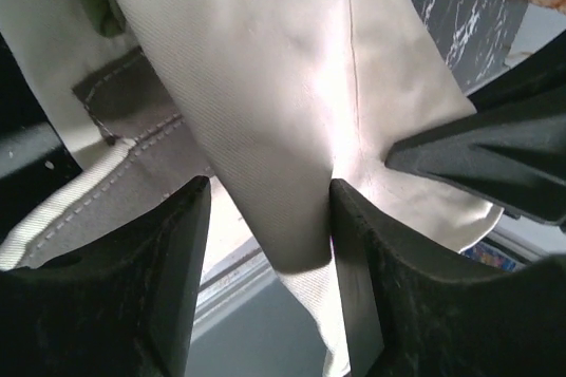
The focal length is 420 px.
**Question:** Tell me the sideways distance I'd have to cover to line up with the fabric at (230, 45). Round it. Answer in a sentence.
**Answer:** To line the gripper up with the fabric at (230, 45), it needs to move 1 cm to the left.

**Question:** How far must you still advance to be level with the fabric at (230, 45)? Round it. Answer in a sentence.
**Answer:** The approach depth from the fingertips to the fabric at (230, 45) is about 1 cm.

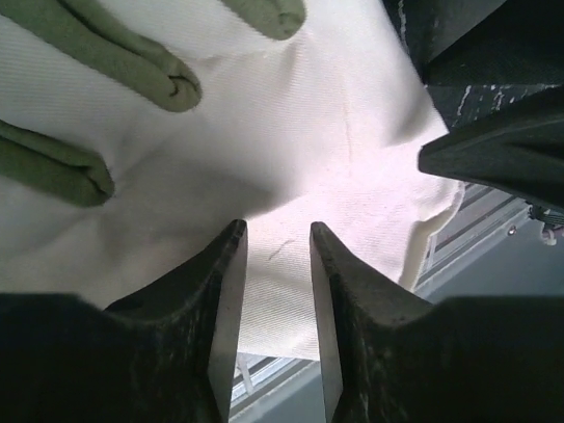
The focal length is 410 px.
**Question:** Tell me the sideways distance I'd have to cover to line up with the fabric at (306, 130). Round it. Answer in a sentence.
**Answer:** To line the gripper up with the fabric at (306, 130), it needs to move 1 cm to the right.

**Question:** How far must you still advance to be level with the fabric at (306, 130)? Round it. Answer in a sentence.
**Answer:** The approach depth from the fingertips to the fabric at (306, 130) is about 3 cm.

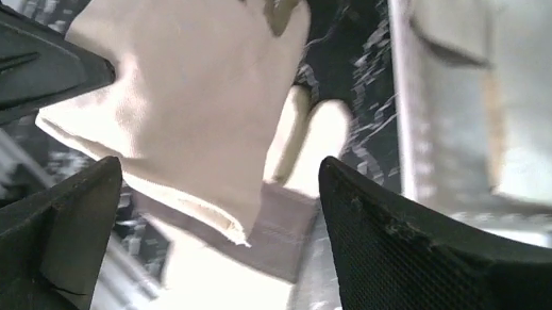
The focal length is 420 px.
**Question:** Tell me the sideways distance I'd have to cover to line up with the fabric at (201, 47). Round it. Answer in a sentence.
**Answer:** To line the gripper up with the fabric at (201, 47), it needs to move 1 cm to the left.

**Question:** How far must you still advance to be level with the fabric at (201, 47)? Round it. Answer in a sentence.
**Answer:** The approach depth from the fingertips to the fabric at (201, 47) is about 9 cm.

